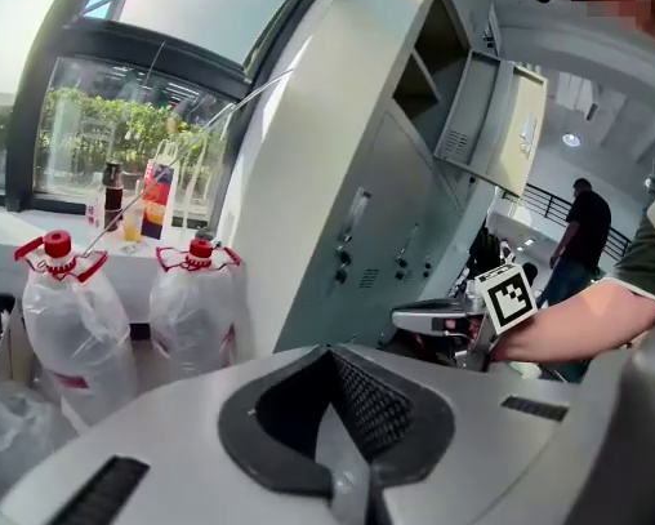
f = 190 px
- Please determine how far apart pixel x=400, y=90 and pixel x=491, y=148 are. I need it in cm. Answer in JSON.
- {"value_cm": 32.1}
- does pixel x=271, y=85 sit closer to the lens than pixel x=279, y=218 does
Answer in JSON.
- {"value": false}
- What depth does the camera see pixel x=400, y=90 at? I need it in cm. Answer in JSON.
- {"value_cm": 45.6}
